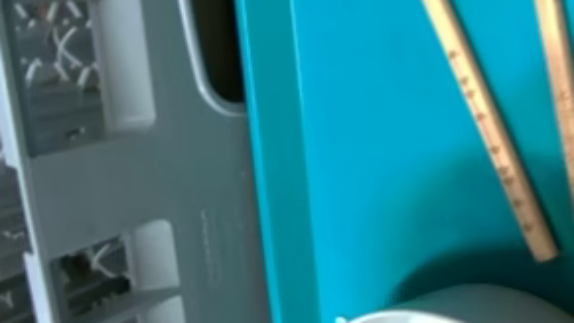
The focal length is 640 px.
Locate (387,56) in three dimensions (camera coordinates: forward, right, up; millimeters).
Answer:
(225, 36, 38)

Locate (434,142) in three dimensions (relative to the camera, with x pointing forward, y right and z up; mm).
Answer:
(221, 53, 7)

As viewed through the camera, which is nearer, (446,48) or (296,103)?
(446,48)

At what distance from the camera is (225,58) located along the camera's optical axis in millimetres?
259

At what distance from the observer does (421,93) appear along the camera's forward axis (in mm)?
219

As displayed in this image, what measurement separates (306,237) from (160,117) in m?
0.079

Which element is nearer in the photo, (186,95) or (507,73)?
(507,73)

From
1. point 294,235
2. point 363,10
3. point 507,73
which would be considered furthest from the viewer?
point 294,235

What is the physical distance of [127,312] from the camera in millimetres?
247

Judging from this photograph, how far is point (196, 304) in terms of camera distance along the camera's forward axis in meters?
0.265

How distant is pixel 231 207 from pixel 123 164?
5.3cm

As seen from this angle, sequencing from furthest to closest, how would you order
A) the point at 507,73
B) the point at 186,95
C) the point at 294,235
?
the point at 294,235
the point at 186,95
the point at 507,73

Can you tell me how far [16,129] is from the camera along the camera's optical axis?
0.209 metres

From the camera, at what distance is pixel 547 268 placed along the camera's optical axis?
8.02 inches

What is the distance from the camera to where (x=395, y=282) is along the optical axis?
0.250m

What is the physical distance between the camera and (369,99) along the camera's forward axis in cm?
23.5

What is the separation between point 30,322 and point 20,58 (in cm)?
28.6

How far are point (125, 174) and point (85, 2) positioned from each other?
0.060m

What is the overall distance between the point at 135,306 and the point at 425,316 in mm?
115

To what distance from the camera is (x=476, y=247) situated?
0.723 ft

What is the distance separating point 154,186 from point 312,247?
72mm

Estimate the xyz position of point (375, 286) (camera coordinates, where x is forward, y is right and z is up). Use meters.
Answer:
(0.258, 0.037, -0.050)
